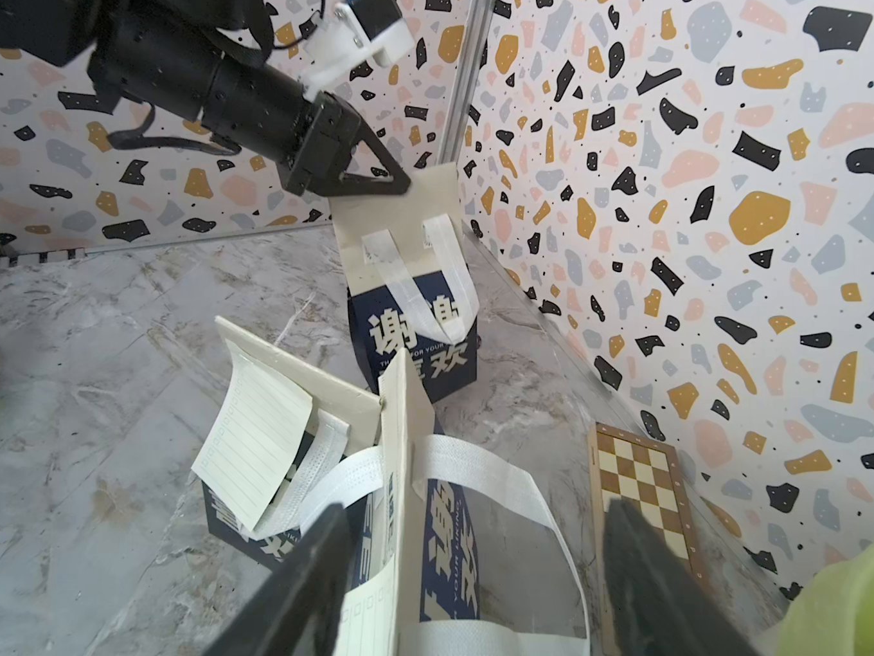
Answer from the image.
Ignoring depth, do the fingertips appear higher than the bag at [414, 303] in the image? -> no
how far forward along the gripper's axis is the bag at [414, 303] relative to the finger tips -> about 12.2 inches
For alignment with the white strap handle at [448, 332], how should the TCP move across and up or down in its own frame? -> left: 1.4 inches / down: 6.2 inches
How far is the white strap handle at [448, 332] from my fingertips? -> about 13.9 inches
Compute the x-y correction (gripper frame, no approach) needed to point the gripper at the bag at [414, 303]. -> left: 2.7 inches / down: 4.9 inches
